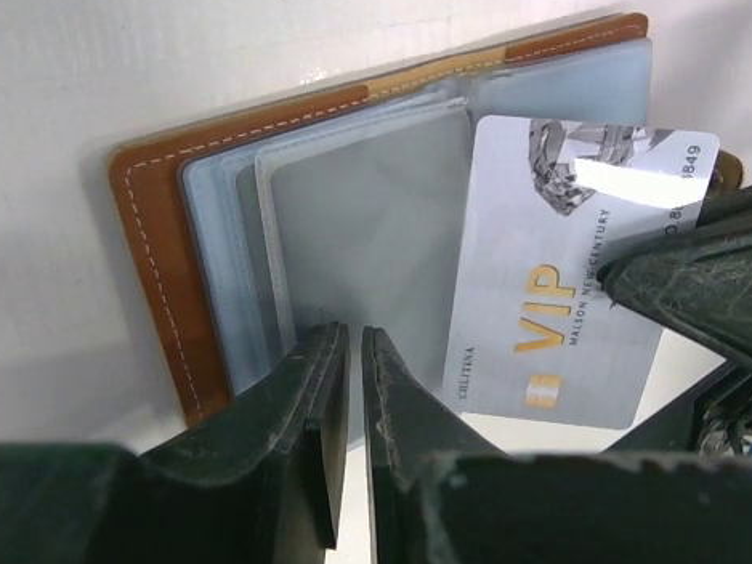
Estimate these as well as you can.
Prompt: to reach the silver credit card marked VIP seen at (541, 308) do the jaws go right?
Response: yes

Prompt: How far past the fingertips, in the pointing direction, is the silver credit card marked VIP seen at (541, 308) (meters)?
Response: 0.014 m

